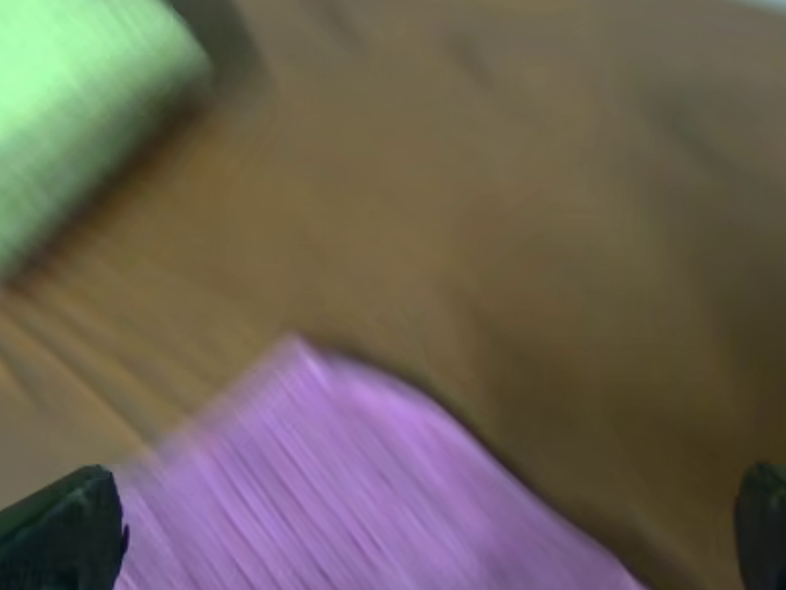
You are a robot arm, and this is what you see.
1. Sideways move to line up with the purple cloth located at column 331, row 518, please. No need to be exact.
left 34 mm
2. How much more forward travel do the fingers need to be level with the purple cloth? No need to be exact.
110 mm
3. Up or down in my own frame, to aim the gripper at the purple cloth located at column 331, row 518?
down
